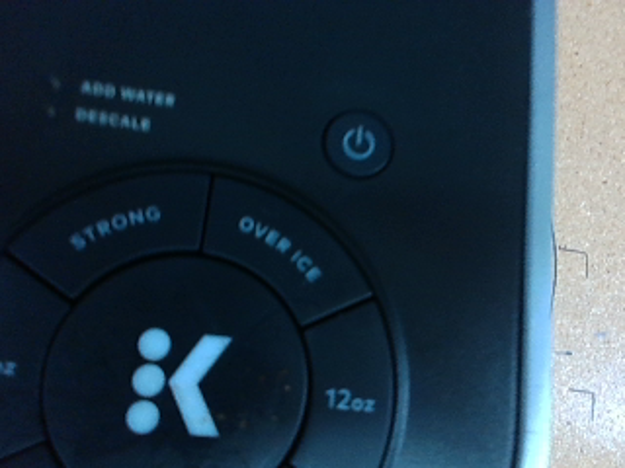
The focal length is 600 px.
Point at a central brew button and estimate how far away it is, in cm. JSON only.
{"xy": [180, 381], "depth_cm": 9.0}
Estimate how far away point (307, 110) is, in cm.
10.3
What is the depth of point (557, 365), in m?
0.424
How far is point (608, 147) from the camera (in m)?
0.458
